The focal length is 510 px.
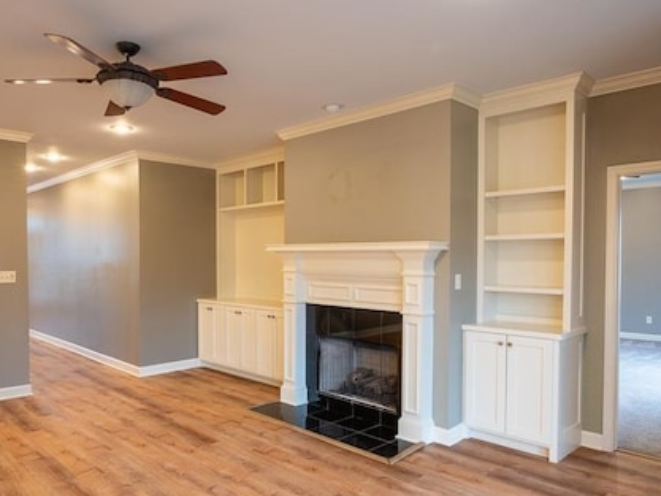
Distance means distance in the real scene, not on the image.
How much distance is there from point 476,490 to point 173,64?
322 cm

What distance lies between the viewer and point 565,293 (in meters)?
3.78

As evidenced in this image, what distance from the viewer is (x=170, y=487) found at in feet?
9.61

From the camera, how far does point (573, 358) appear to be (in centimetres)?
379

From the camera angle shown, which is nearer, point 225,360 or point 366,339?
point 366,339

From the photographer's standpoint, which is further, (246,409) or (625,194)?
(625,194)

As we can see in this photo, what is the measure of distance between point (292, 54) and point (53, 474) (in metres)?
3.07

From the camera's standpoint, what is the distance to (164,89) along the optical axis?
2.86m

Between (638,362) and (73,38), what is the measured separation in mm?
7589

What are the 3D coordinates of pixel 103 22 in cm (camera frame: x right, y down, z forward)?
(-120, -118, 261)

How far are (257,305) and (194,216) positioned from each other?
1535 mm

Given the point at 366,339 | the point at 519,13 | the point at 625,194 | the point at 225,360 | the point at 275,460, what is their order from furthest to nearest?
the point at 625,194
the point at 225,360
the point at 366,339
the point at 275,460
the point at 519,13

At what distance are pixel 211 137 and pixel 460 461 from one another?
144 inches

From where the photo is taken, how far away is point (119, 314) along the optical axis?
596 cm

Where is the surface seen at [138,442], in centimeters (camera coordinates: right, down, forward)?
(-146, 148, 362)

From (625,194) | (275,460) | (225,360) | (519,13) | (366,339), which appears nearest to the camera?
(519,13)

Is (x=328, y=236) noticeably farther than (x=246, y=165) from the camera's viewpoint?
No

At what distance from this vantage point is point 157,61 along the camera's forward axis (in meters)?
3.11

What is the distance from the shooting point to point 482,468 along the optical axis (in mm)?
3422

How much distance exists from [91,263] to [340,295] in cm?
393

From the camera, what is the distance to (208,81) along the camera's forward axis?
11.5 feet

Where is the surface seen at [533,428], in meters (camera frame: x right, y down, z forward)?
(1.40, 1.27, 3.64)

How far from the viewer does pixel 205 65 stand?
256 cm
